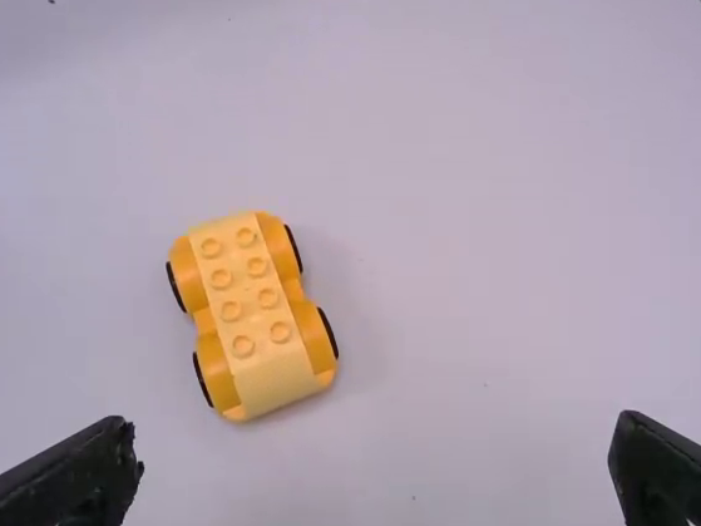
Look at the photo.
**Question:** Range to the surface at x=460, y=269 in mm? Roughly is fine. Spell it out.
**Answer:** two hundred sixty-seven millimetres

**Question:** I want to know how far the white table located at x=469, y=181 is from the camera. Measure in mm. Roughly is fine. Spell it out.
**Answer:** two hundred ninety-two millimetres

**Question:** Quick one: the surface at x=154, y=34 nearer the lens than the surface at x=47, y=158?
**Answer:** no

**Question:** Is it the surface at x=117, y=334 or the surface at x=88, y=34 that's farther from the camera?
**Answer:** the surface at x=88, y=34

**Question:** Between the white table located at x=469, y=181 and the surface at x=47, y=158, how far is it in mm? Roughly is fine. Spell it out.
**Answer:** two hundred forty-three millimetres

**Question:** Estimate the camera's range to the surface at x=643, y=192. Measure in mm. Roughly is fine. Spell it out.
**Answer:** two hundred ninety-eight millimetres

